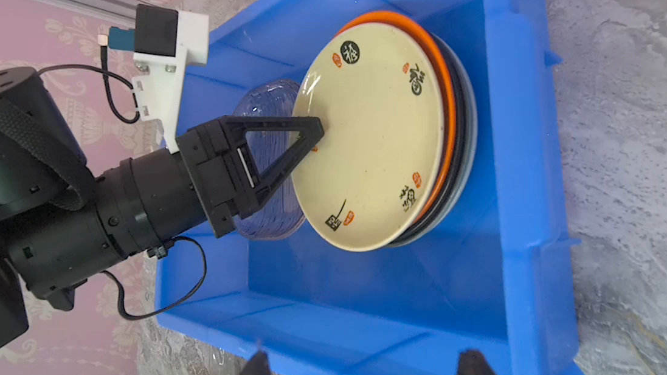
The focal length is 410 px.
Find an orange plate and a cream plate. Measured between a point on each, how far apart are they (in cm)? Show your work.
Orange plate: at (380, 17), depth ≈ 28.8 cm
Cream plate: at (365, 178), depth ≈ 30.5 cm
Difference across the image ≈ 10.8 cm
Depth difference = 30.5 - 28.8 = 1.7 cm
Distance = √(difference across the image² + depth difference²) = √(10.8² + 1.7²) = 10.9 cm
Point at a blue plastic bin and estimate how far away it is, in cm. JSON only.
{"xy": [365, 326], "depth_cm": 30.6}
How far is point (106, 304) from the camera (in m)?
0.700
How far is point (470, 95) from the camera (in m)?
0.263
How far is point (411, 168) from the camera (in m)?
0.277
